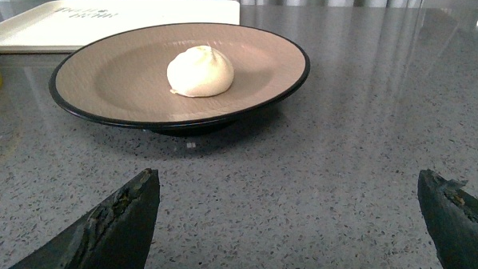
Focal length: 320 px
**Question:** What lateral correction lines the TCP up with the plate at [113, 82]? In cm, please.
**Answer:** The left/right gap between the gripper fingers and the plate at [113, 82] measures 13.9 centimeters left.

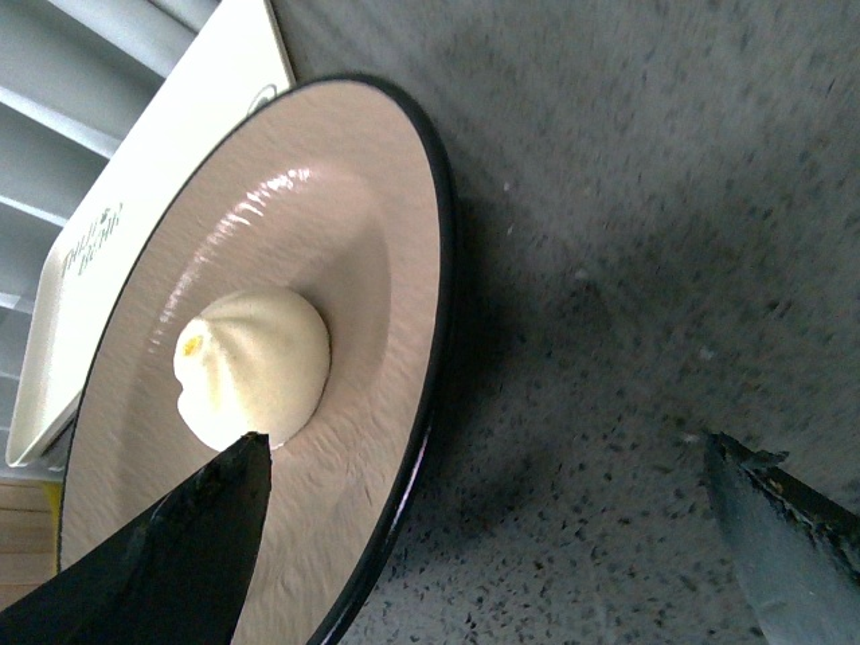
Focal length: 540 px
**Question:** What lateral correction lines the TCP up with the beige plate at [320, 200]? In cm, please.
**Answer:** The left/right gap between the gripper fingers and the beige plate at [320, 200] measures 5.0 centimeters left.

